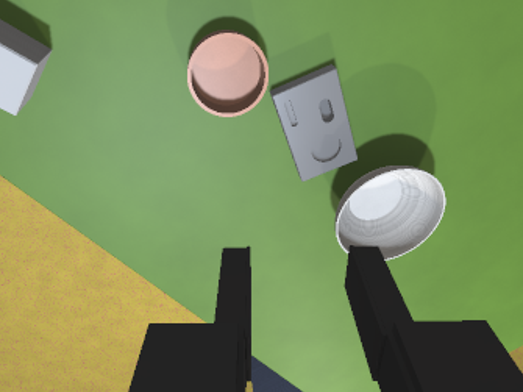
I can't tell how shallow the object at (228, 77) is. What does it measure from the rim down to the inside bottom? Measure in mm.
13
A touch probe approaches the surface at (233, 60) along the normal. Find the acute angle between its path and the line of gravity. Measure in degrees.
0
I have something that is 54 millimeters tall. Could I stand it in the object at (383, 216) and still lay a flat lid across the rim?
Nope.
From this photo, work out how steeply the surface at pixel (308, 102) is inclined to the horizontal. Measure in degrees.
0
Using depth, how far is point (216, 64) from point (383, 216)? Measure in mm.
196
